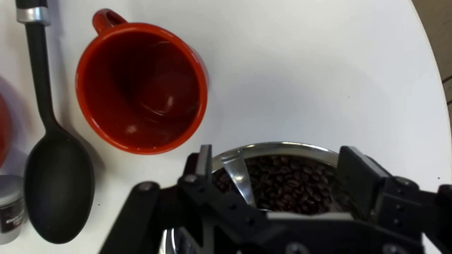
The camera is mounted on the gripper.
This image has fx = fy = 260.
(1) How far is the black-handled spoon at (58, 186) from me, looking through this camera?
Options: 16 inches | 10 inches
Solution: 10 inches
(2) From this photo, how wide is the red cup at (141, 88)?
Options: 14 inches | 7 inches | 4 inches
Solution: 4 inches
